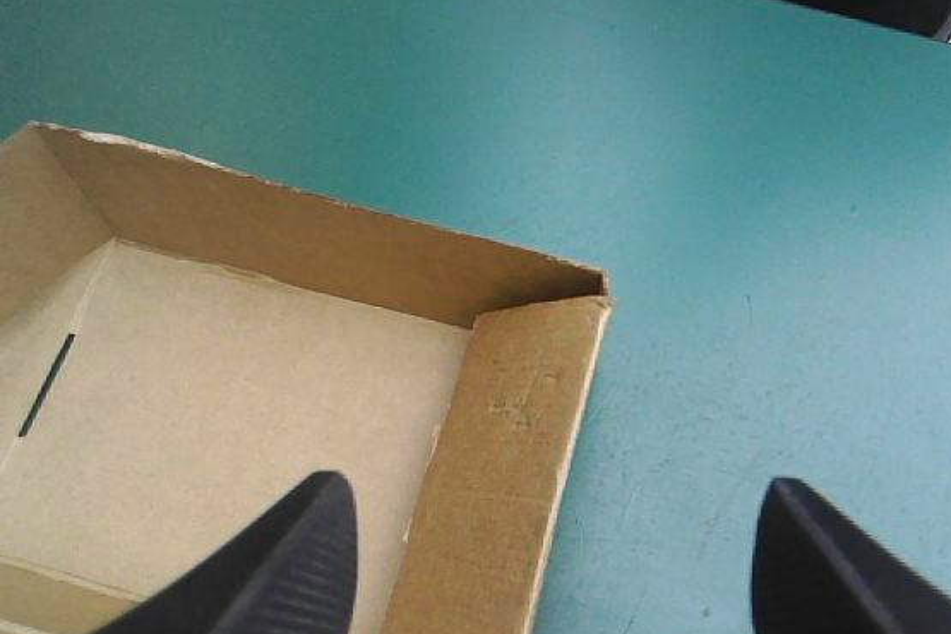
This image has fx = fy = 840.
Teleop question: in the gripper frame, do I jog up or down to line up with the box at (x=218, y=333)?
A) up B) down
B)
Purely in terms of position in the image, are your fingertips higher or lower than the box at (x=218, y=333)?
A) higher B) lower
B)
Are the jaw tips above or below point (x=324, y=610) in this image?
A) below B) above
B)
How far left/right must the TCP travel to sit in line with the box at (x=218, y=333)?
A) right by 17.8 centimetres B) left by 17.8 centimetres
B)
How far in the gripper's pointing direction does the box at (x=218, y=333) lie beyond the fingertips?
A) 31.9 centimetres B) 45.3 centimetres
A)
